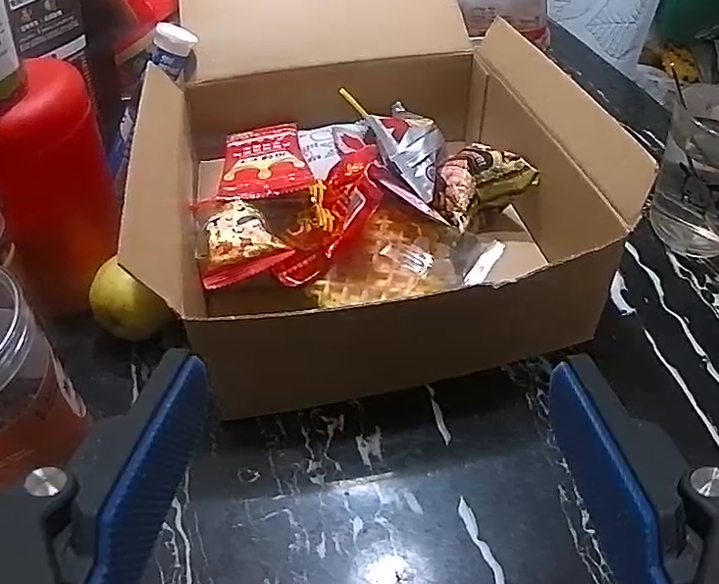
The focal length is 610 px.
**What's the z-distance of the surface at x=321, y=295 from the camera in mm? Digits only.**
365

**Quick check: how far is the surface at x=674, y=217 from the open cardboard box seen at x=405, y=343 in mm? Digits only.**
235

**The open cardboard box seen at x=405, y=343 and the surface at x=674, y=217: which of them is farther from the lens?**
surface at x=674, y=217

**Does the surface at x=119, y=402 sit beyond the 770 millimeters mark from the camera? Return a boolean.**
False

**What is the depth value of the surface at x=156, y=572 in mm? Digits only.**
264

